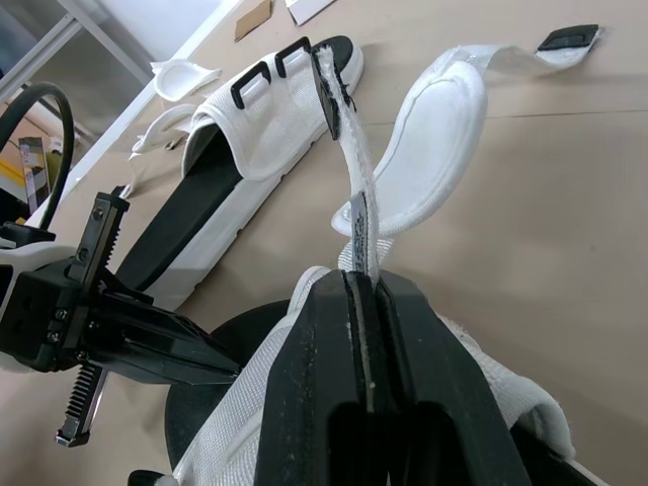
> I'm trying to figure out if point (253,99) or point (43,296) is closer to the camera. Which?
point (43,296)
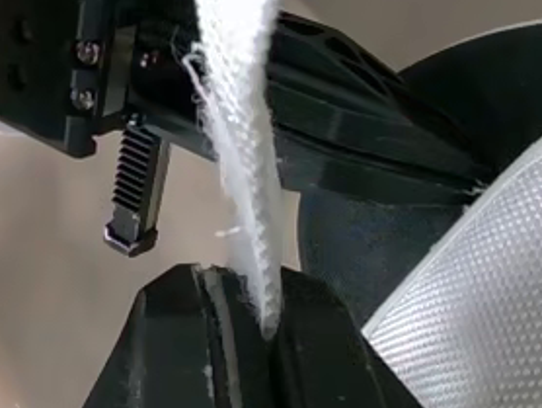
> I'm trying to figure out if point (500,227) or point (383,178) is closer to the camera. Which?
point (500,227)
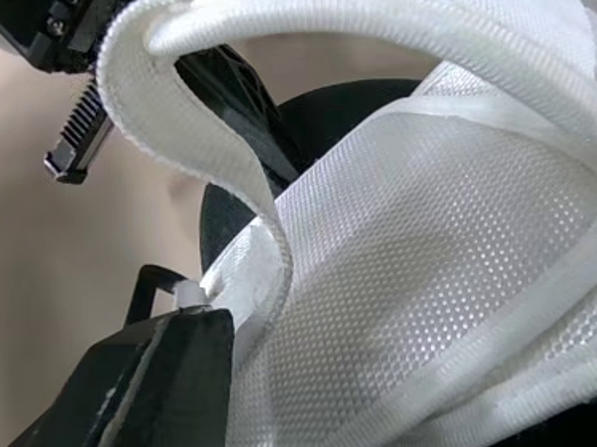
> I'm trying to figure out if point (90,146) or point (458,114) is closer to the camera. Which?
point (458,114)
